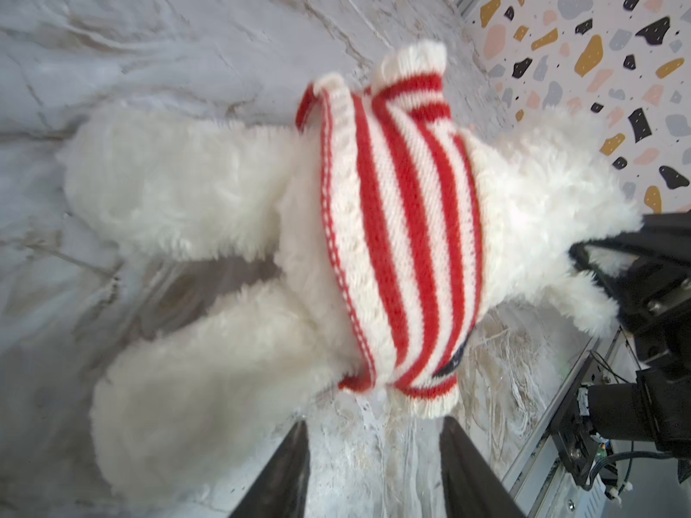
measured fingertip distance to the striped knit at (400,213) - 7.5 cm
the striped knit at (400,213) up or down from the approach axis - up
